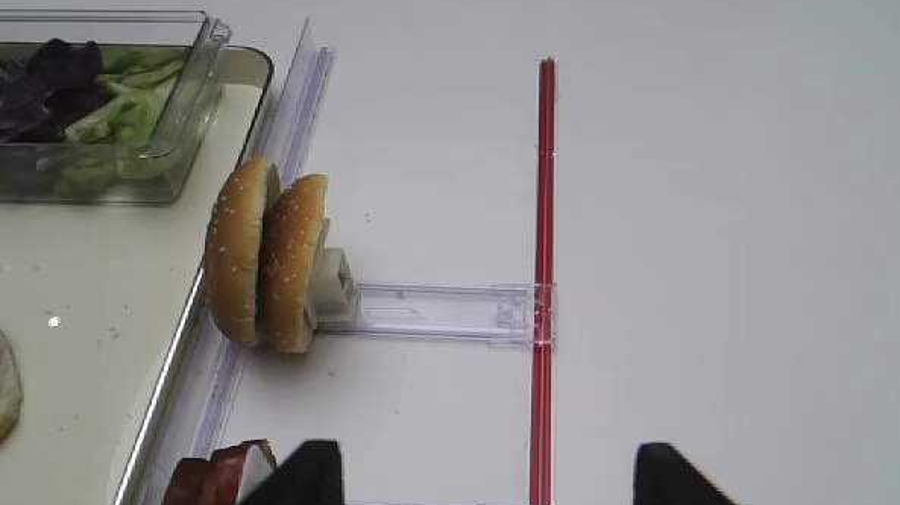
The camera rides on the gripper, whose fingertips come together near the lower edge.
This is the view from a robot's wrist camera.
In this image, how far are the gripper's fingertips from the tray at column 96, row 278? 0.379 metres.
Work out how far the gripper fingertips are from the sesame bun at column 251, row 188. 0.254 metres.
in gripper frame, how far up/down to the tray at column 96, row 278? 0.073 metres down.
